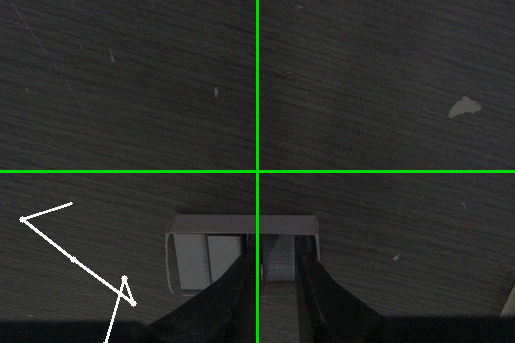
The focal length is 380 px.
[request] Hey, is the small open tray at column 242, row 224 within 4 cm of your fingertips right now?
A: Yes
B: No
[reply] A
